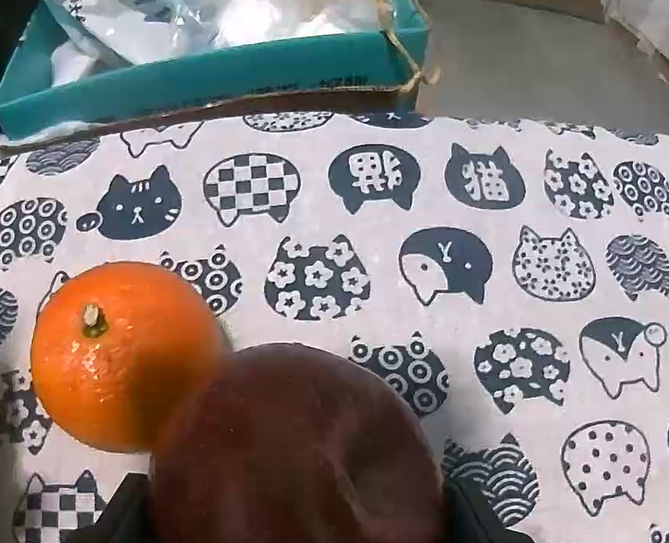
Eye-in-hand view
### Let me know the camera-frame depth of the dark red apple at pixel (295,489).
8.2 centimetres

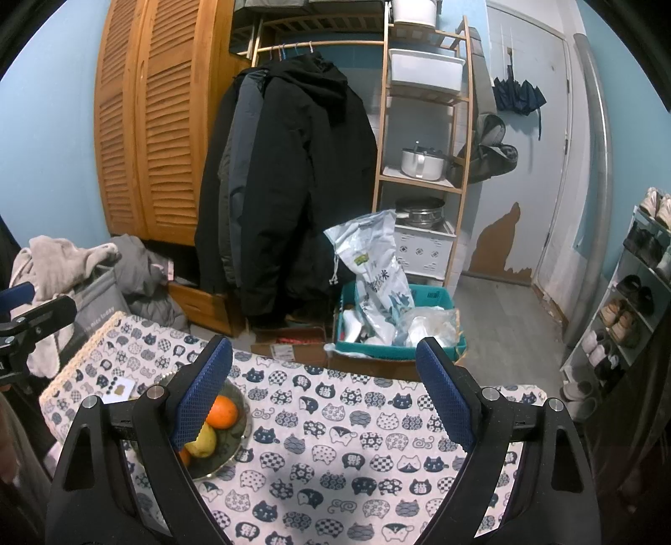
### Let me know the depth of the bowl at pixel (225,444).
35.3 centimetres

